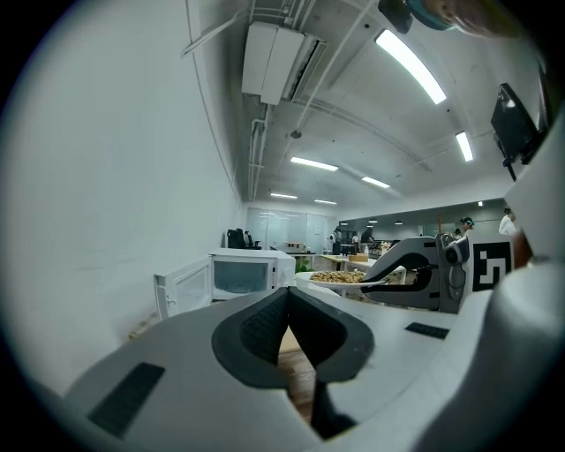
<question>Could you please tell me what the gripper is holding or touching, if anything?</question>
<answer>The gripper does not appear to be holding anything.</answer>
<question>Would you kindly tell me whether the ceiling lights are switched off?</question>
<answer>No, the ceiling lights are on.</answer>
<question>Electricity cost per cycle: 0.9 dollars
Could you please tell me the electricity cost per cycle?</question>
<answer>The electricity cost per cycle is 0.9 dollars.</answer>
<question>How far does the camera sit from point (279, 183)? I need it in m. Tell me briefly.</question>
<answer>I'd estimate 5.21m.</answer>
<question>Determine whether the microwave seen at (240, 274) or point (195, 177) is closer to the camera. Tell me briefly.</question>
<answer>The microwave seen at (240, 274), it seems.</answer>
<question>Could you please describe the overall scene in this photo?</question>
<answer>This is a wide, fisheye view of a bright indoor workspace with white walls, a white ceiling and long strip lights. A white microwave with its door open stands ahead of the dark gripper jaws, and grey and black robotic equipment is on the right. People and desks can be seen farther back in the room.</answer>
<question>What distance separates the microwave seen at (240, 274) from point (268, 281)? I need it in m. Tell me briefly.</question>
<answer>Roughly 0.19m.</answer>
